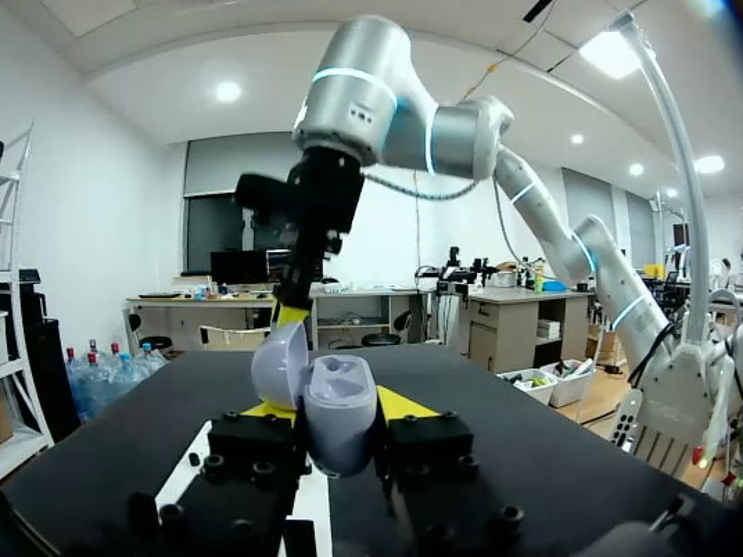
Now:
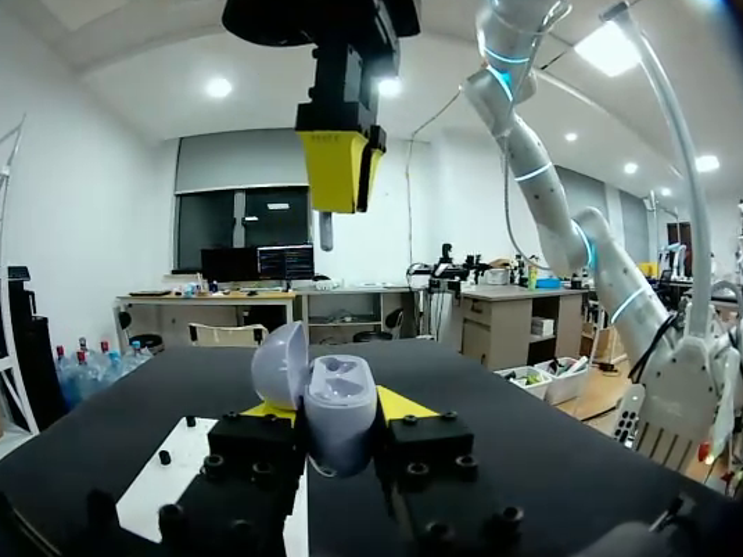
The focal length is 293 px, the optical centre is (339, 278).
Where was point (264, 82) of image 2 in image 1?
[271, 86]
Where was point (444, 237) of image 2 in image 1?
[452, 240]
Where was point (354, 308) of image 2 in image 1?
[362, 310]
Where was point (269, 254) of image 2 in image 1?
[278, 256]
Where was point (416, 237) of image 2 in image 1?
[424, 240]
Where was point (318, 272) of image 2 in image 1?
[326, 274]
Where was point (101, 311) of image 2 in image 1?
[111, 313]
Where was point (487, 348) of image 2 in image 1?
[493, 351]
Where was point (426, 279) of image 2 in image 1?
[434, 281]
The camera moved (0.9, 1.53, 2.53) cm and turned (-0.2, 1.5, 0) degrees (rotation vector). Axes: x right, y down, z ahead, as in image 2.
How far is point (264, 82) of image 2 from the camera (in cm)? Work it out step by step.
Match in image 1: (271, 86)
Lens distortion: too large to triangulate
Depth ≈ 193.2 cm
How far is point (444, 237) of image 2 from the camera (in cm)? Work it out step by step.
Match in image 1: (452, 240)
Lens distortion: too large to triangulate
Depth ≈ 288.9 cm
